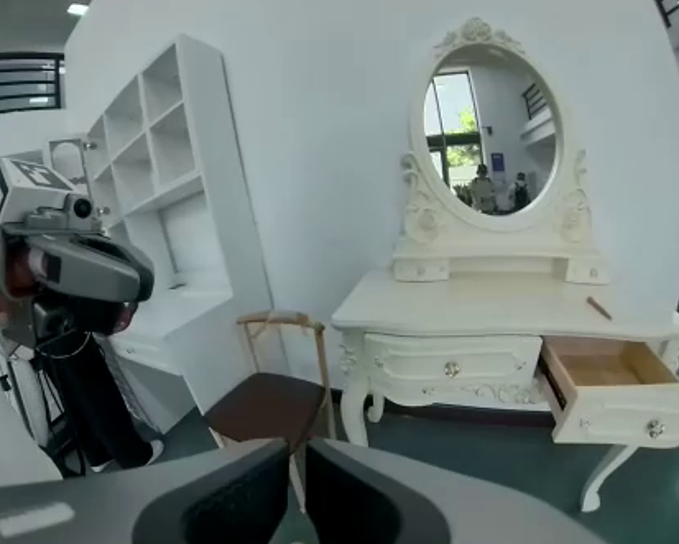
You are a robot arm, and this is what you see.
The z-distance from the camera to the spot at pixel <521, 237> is eighty centimetres.
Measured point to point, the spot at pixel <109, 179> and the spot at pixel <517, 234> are two hundred twenty-seven centimetres apart.
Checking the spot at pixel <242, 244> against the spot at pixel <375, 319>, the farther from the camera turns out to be the spot at pixel <242, 244>.
